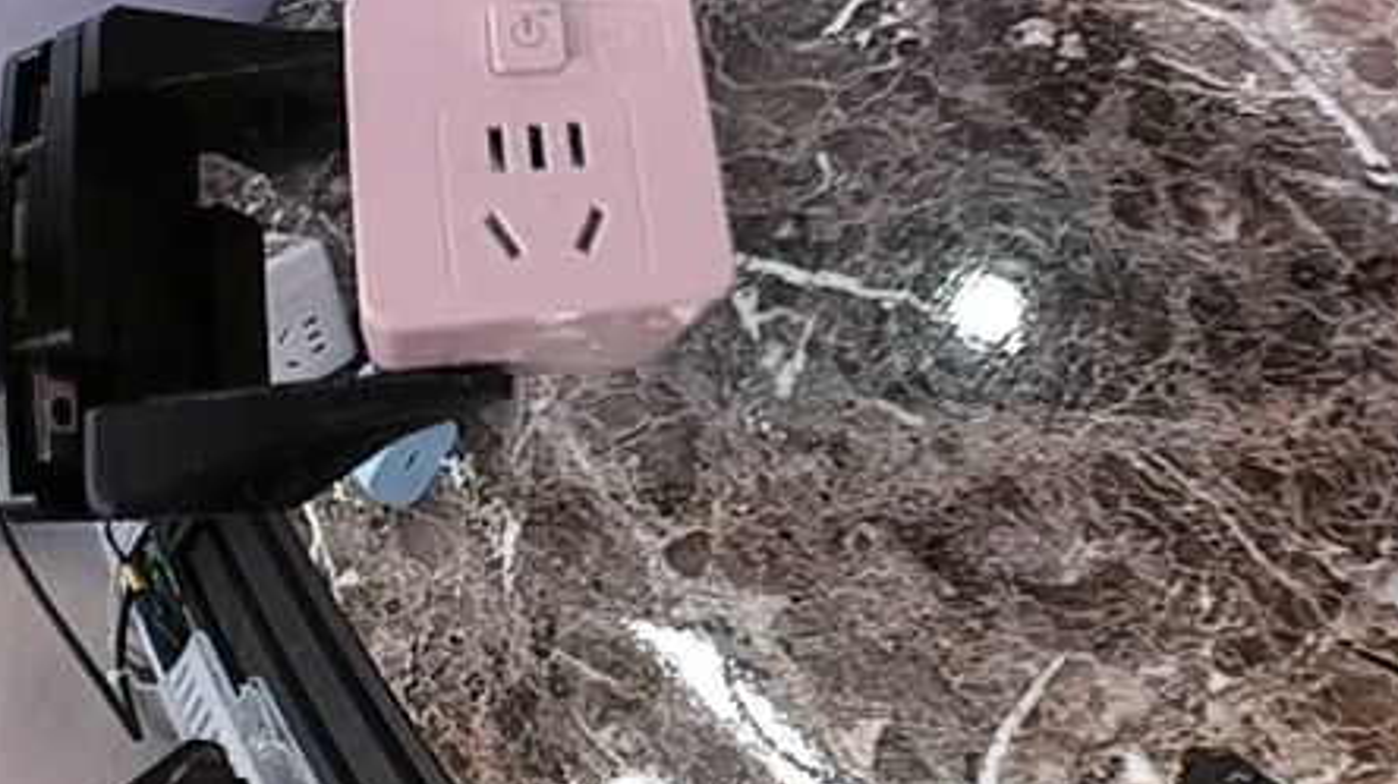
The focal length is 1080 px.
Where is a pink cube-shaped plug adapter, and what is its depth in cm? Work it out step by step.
Position in the image: (536, 177)
Edge pixels: (352, 179), (717, 168)
Size in pixels = √((717 − 352)² + (179 − 168)²) = 365 px
Actual size ≈ 5.8 cm
Depth = focal length × actual size / size in pixels = 1080 × 5.8 / 365 = 17.2 cm
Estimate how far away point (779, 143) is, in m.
0.376
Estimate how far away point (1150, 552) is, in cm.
26.0
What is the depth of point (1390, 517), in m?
0.227
